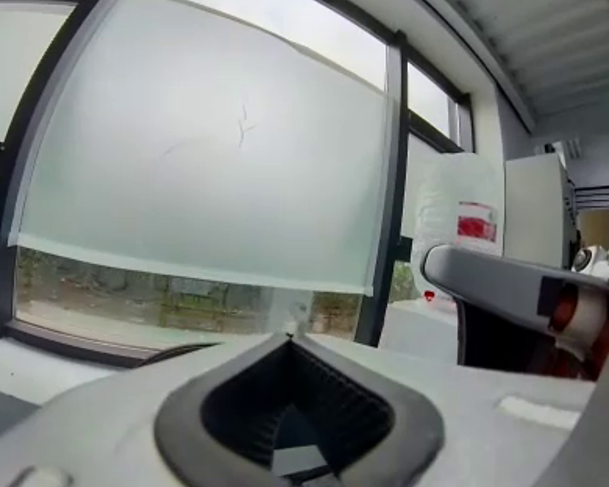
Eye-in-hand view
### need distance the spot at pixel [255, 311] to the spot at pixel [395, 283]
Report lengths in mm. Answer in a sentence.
The 3D distance between the spot at pixel [255, 311] and the spot at pixel [395, 283] comes to 777 mm.

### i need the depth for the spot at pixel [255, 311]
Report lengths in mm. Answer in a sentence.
From the look of it, the spot at pixel [255, 311] is 1028 mm from the camera.

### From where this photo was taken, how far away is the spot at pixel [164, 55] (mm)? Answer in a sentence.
The picture puts the spot at pixel [164, 55] at a depth of 697 mm.

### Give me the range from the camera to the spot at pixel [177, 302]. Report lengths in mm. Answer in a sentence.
Looking through the camera, the spot at pixel [177, 302] is about 859 mm away.

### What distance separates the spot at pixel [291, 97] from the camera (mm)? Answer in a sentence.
Looking through the camera, the spot at pixel [291, 97] is about 972 mm away.

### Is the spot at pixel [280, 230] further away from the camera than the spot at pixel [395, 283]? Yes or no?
No

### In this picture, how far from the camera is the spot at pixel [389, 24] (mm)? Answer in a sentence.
The range from the camera to the spot at pixel [389, 24] is 1163 mm.

